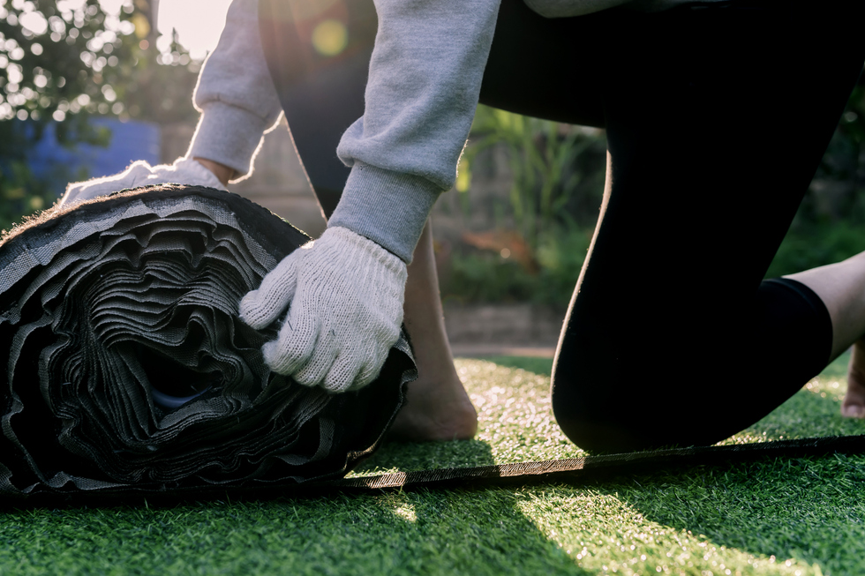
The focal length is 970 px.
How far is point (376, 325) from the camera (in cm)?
79.0
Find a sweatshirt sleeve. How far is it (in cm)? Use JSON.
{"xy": [237, 73], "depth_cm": 110.7}
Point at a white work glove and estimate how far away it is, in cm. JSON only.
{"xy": [331, 310], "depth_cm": 77.5}
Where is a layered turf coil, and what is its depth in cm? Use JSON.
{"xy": [131, 359], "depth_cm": 82.3}
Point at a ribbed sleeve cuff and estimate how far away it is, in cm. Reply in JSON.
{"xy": [387, 207], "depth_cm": 81.0}
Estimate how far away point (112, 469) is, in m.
0.818
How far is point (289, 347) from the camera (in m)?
0.770
